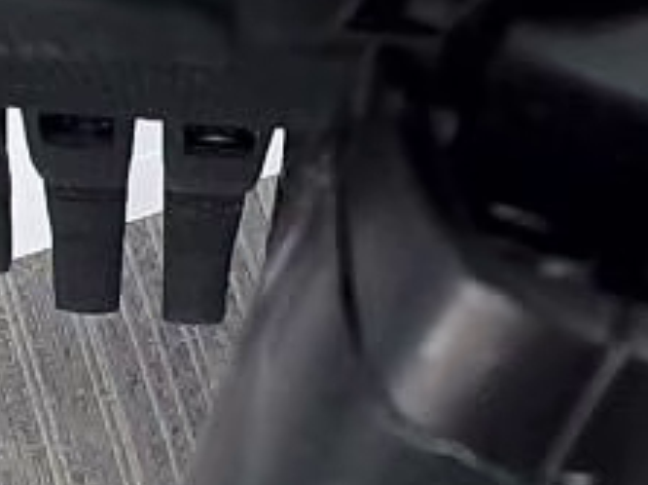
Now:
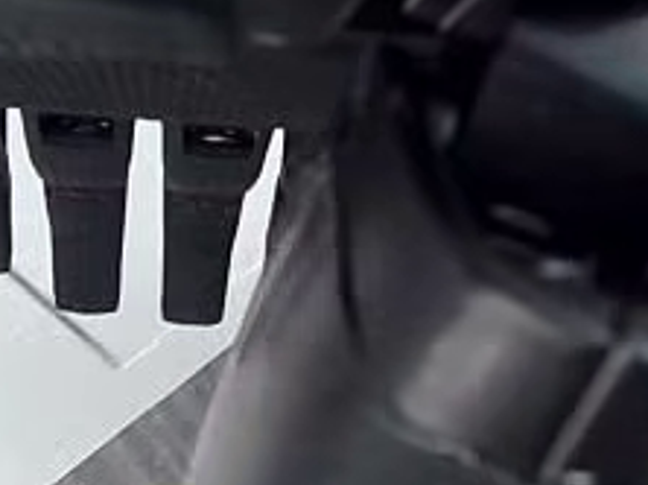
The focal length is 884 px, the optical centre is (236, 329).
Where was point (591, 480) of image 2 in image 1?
on the gripper
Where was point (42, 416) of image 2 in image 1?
out of view
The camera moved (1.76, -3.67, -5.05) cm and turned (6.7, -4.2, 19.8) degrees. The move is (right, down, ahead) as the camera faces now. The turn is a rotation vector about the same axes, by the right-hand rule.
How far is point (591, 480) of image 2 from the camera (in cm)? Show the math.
Match in image 1: it moves with the camera, so can't triangulate
Depth ≈ 5.2 cm
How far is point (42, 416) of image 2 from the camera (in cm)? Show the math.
Match in image 1: out of view, so can't triangulate
Depth ≈ 66.0 cm
